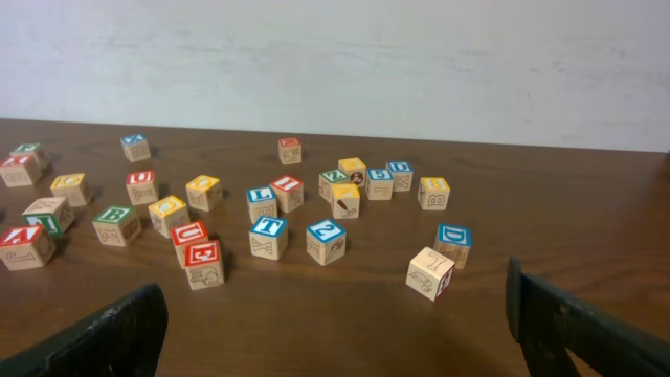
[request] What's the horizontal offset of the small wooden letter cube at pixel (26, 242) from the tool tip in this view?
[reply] It comes to 11.2 inches left.
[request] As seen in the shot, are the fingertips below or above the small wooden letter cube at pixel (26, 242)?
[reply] In the shot, the fingertips are below the small wooden letter cube at pixel (26, 242).
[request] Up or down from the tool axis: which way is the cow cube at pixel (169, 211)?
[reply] The gripper should go down.
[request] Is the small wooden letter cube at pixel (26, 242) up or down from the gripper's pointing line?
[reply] Go down.
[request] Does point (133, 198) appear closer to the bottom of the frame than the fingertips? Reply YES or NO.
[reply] NO.
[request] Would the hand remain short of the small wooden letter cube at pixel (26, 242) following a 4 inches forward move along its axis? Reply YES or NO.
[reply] YES.
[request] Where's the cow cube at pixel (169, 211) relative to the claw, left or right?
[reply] Left, judging by the image.
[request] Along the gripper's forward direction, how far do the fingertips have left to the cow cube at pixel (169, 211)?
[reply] It's 9.5 inches.
